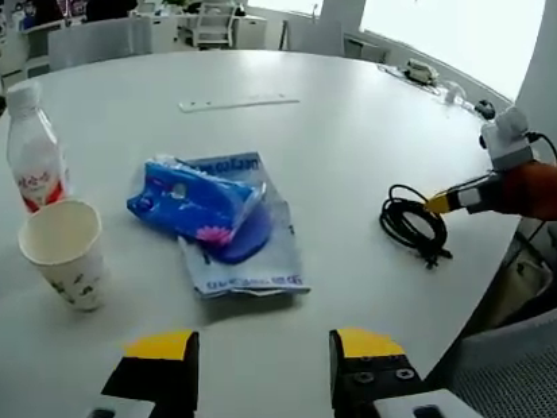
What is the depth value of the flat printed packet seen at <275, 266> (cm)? 28.4 cm
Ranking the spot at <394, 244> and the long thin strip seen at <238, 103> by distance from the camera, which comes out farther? the long thin strip seen at <238, 103>
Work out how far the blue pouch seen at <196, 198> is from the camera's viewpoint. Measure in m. 0.293 m
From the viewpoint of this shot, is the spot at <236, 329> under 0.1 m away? no
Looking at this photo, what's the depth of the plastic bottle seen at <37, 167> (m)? 0.165 m
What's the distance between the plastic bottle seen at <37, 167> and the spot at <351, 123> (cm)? 60.5 cm
